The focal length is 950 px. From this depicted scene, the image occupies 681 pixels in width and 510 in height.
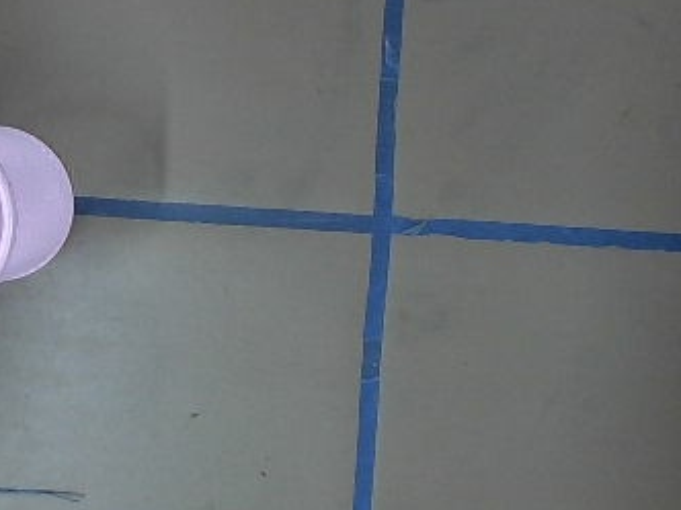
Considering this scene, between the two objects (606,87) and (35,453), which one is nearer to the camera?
(606,87)

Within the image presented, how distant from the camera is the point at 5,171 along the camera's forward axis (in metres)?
0.417

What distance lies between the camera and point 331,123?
497 millimetres

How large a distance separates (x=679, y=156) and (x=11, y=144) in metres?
0.336

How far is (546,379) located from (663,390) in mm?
62

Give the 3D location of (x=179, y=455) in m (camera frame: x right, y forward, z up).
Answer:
(-0.087, 0.523, -0.108)

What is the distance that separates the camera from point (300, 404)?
1.698 feet

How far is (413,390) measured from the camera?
0.515 m

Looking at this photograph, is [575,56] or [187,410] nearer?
[575,56]

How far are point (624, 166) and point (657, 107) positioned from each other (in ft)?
0.115

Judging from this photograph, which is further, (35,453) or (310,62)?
(35,453)

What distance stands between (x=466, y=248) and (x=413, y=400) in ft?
0.284

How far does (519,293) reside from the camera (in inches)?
19.93

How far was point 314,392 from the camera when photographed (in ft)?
1.695

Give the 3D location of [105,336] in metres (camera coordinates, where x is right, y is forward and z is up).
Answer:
(-0.125, 0.516, -0.044)

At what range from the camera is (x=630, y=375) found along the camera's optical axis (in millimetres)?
510

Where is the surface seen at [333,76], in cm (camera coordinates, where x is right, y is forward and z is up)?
(-0.4, 49.4, 9.3)

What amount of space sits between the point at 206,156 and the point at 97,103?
63 mm

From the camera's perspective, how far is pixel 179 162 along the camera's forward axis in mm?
502

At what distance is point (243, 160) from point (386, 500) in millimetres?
199

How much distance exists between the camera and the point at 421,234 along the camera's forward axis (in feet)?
1.653
